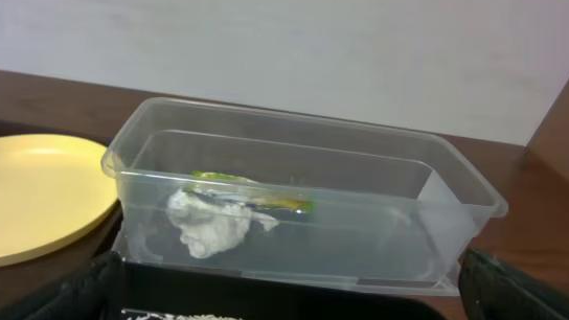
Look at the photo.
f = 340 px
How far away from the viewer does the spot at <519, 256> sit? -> Estimated at 37.7 cm.
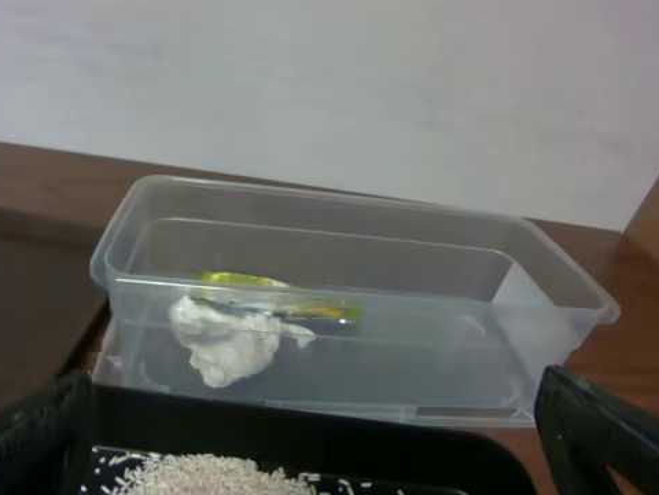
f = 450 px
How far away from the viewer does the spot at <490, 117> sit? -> Estimated at 59.2 cm.
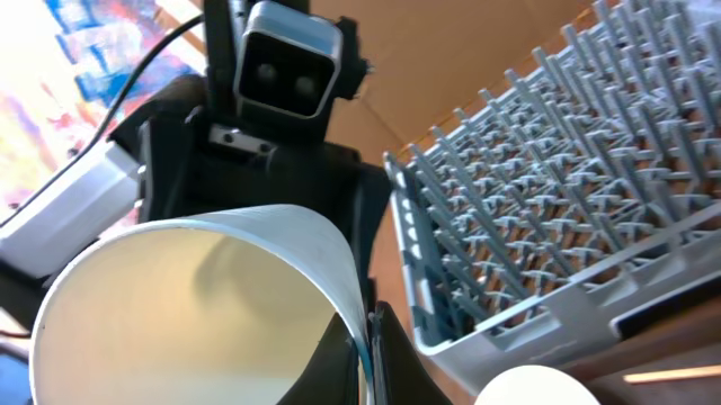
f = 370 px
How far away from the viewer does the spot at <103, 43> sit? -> Estimated at 83.2 cm.
